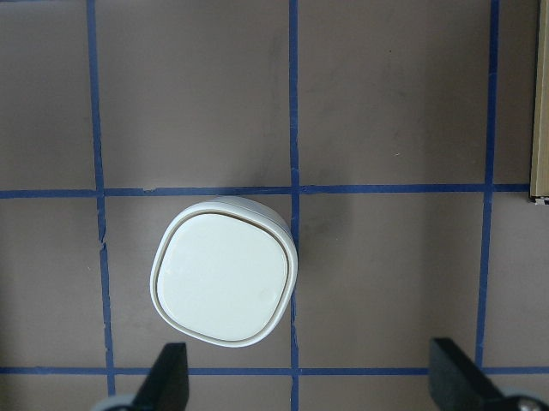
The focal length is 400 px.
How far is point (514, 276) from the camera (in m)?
0.499
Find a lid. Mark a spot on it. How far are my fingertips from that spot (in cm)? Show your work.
Where the fingertips would meet: at (306, 351), depth ≈ 16.0 cm
Lid: at (220, 282), depth ≈ 36.6 cm
Forward = object depth - fingertip depth = 36.6 - 16.0 = 20.6 cm
Right of the fingertips ≈ -6.6 cm
Down from the fingertips ≈ 1.3 cm
Distance = sqrt(forward^2 + right^2 + down^2) = sqrt(20.6^2 + (-6.6)^2 + 1.3^2) = 21.7 cm
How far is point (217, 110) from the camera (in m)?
0.481
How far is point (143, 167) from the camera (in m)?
0.492
